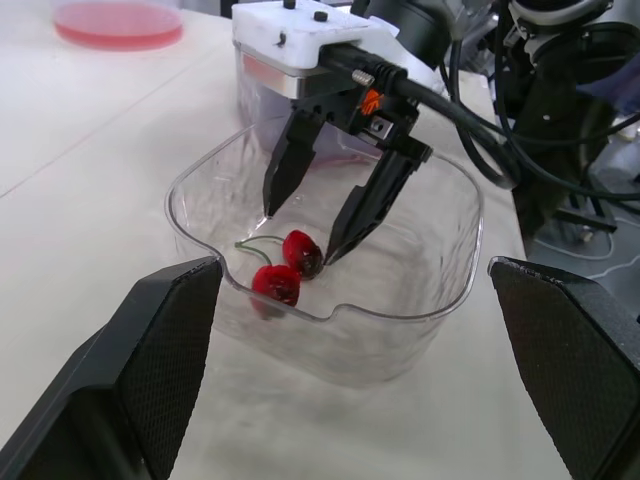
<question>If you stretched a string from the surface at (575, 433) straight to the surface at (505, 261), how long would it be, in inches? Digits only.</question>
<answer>1.5</answer>
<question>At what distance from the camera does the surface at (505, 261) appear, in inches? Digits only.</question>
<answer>3.8</answer>
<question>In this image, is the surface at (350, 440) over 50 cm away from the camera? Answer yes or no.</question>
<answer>no</answer>
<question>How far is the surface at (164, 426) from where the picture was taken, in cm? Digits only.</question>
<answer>6.7</answer>
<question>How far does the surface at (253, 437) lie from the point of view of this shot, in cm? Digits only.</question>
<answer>18.8</answer>
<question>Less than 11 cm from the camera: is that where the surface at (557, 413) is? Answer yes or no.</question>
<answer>yes</answer>
